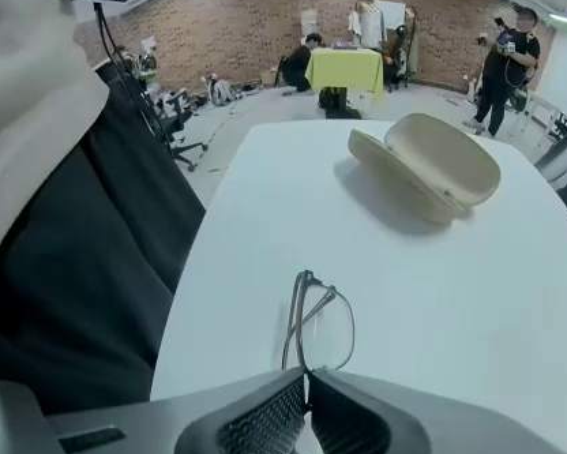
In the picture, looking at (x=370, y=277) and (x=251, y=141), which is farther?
(x=251, y=141)

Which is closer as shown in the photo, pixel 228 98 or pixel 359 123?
pixel 359 123

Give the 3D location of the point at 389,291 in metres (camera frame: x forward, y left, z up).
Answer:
(0.157, -0.092, -0.054)

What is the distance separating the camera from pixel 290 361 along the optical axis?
0.131m

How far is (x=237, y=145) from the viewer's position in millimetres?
2176

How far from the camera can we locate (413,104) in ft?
8.601

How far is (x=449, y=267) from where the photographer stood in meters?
0.158

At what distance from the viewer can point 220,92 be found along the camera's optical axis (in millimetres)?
3315

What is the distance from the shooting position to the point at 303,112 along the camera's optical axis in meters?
2.566

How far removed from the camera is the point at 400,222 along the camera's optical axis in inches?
7.96

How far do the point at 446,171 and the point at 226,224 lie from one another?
0.293 metres

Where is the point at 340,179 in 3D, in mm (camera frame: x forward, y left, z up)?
(263, -72, 64)

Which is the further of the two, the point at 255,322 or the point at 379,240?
the point at 379,240

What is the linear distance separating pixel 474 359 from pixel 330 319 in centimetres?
13.1

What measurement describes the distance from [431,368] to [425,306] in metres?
0.053

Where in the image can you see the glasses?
[320,318]

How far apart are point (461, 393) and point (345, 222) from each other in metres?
0.192

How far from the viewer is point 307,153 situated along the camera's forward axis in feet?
1.041
